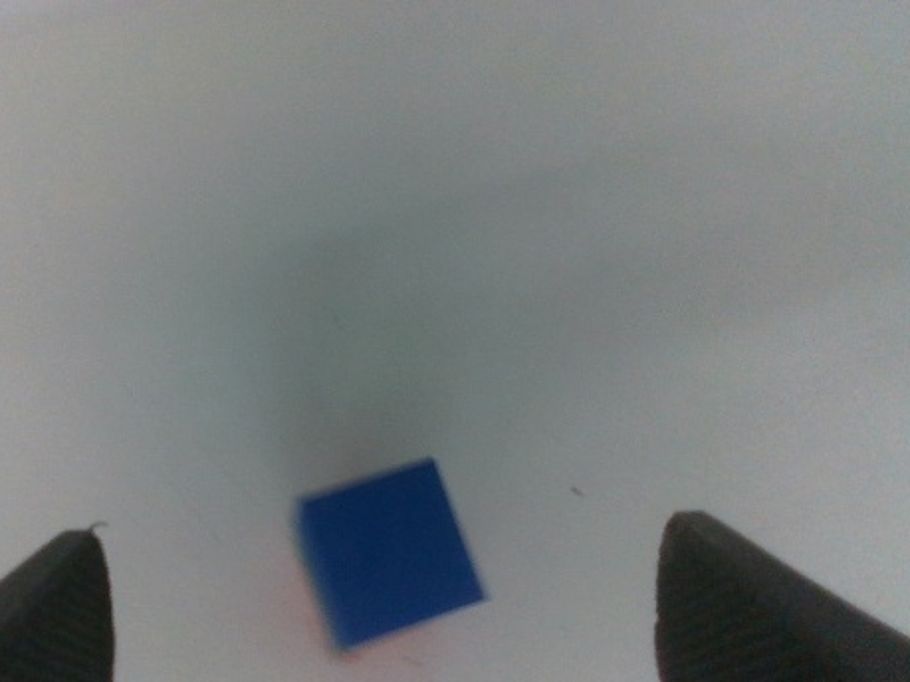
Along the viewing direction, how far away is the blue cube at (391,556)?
296 mm.

